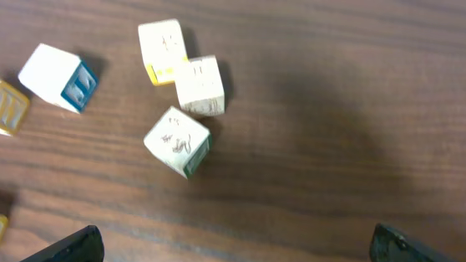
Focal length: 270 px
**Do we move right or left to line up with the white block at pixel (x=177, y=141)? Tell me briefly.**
My answer: left.

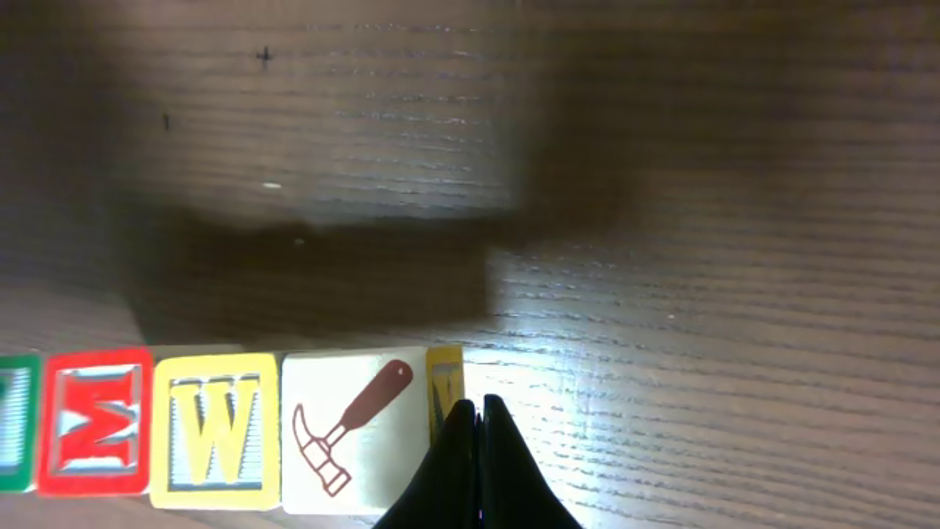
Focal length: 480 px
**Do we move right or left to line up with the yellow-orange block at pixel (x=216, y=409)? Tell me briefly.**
My answer: left.

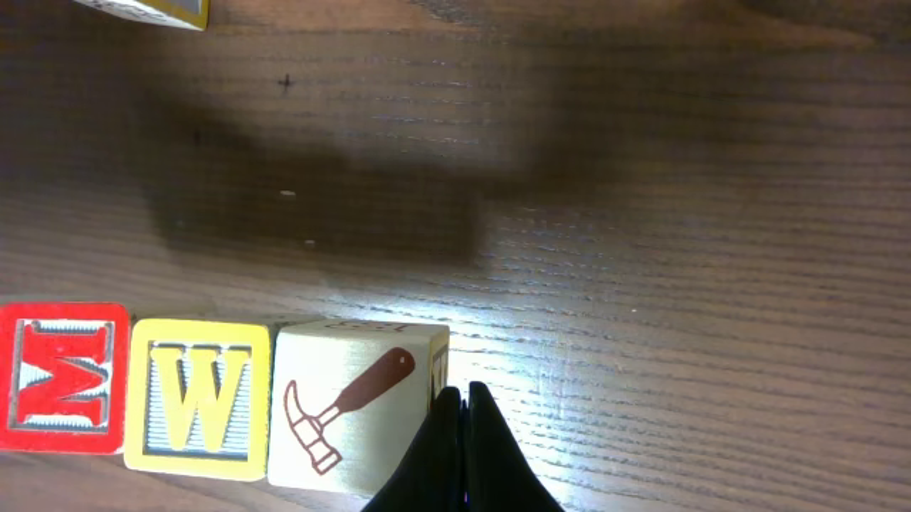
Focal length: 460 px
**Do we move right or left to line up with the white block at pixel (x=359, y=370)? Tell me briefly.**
My answer: left.

